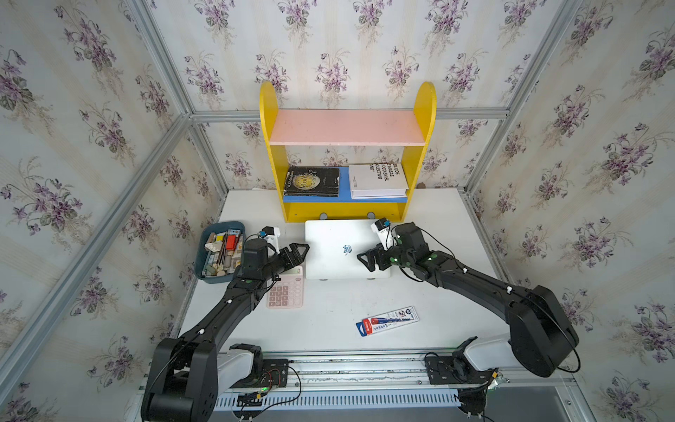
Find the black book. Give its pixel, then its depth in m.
(300, 181), 1.042 m
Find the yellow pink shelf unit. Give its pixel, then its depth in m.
(335, 163), 1.175 m
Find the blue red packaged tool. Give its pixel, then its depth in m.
(395, 318), 0.836 m
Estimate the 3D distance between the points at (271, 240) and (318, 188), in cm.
31.7
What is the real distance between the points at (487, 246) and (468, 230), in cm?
9.5
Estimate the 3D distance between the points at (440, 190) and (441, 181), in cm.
4.2
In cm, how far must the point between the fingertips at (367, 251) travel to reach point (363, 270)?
7.8
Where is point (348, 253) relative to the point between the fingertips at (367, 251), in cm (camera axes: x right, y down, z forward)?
-6.1, 1.6, 6.2
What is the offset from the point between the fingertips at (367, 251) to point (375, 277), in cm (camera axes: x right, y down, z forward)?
4.1, 10.6, 7.8
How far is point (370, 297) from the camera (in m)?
0.90
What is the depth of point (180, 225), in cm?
93.8
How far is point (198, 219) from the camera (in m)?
1.06
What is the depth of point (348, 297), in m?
0.89
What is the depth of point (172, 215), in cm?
89.3
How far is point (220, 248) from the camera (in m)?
0.98
